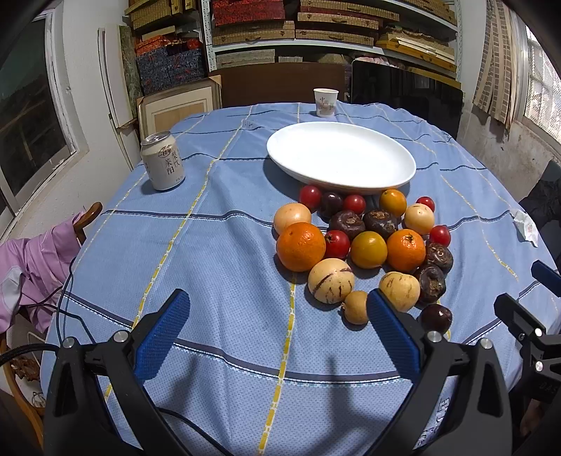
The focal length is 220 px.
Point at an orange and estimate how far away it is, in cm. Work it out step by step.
Pixel: (301, 246)
Opposite edges: (281, 262), (319, 230)
Span in pixels = √((319 − 281)² + (262 − 230)²) = 50 px
Actual span ≈ 4.6 cm
Distance from the camera = focal length × actual span ÷ span in pixels = 220 × 4.6 ÷ 50 = 20.2 cm
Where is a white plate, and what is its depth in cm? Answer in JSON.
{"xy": [332, 155], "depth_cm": 36.2}
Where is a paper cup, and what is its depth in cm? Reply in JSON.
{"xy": [326, 97], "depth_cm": 50.9}
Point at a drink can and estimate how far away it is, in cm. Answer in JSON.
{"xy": [158, 148], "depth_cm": 27.7}
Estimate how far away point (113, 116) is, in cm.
98.0
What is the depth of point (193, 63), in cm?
108.5
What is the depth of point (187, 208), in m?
0.290
